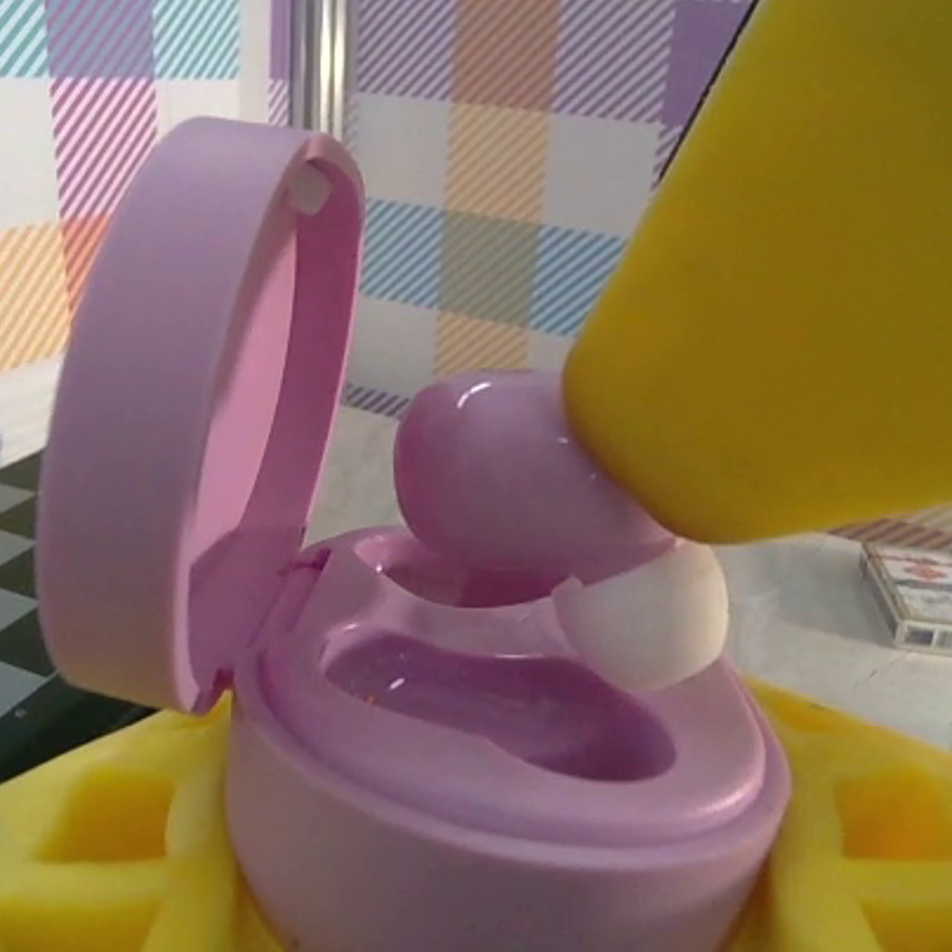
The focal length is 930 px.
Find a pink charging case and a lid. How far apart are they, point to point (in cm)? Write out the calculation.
Pink charging case: at (444, 785), depth ≈ 5.1 cm
Lid: at (213, 321), depth ≈ 5.3 cm
Gap in the image plane ≈ 2.9 cm
Depth gap = 5.3 − 5.1 = 0.2 cm
Straight-line distance = √(gap in the image plane² + depth gap²) = √(2.9² + 0.2²) = 2.9 cm
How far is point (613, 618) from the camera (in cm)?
6.5
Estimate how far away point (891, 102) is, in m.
0.039
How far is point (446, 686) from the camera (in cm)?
6.5
